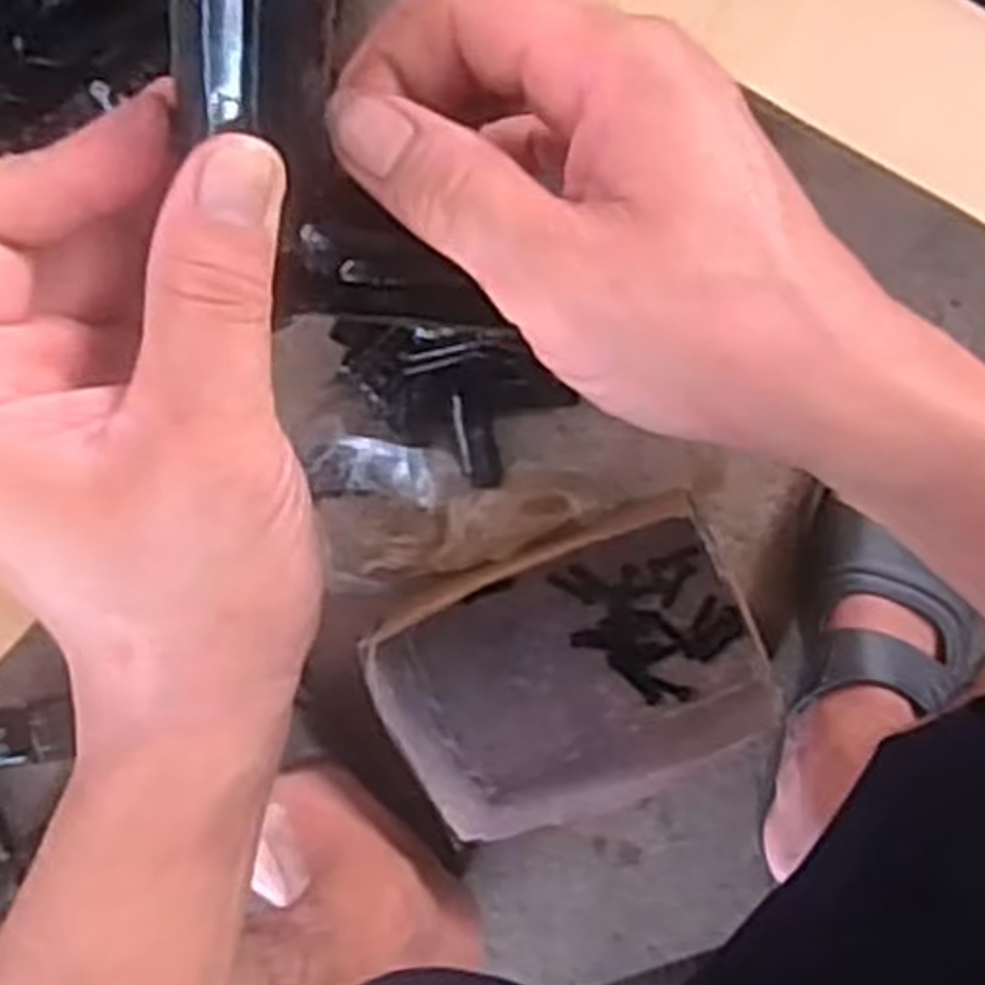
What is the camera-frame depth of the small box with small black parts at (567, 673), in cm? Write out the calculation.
Edges: (400, 758), (744, 602)
Actual size across the line of sight: about 21.2 cm
Size in the image = sqrt((744 - 400)^2 + (758 - 602)^2) = 378 px
Focal length: about 1270 px
Depth = focal length * actual size / size in the image = 1270 * 21.2 / 378 = 71.2 cm
